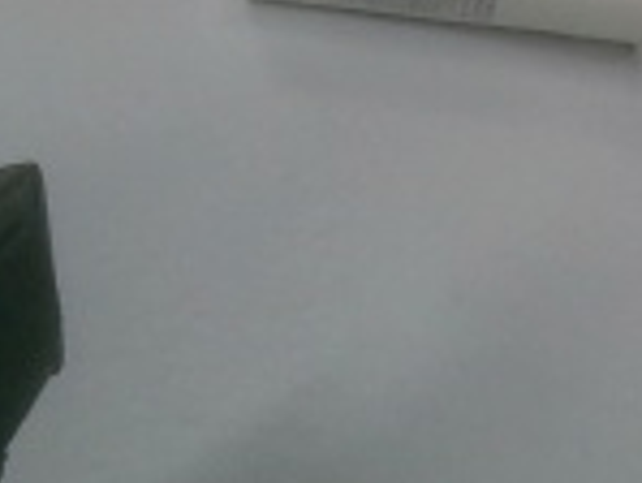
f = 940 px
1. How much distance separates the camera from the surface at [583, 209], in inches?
~6.9 in
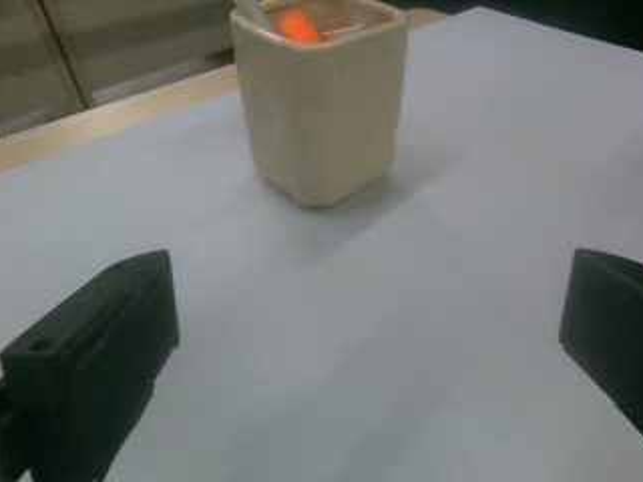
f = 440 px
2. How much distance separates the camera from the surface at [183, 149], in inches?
~13.4 in
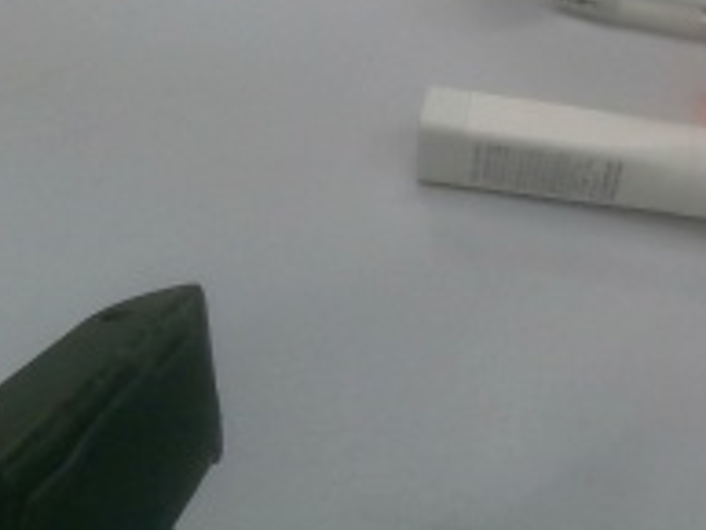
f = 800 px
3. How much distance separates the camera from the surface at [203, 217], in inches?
~7.9 in
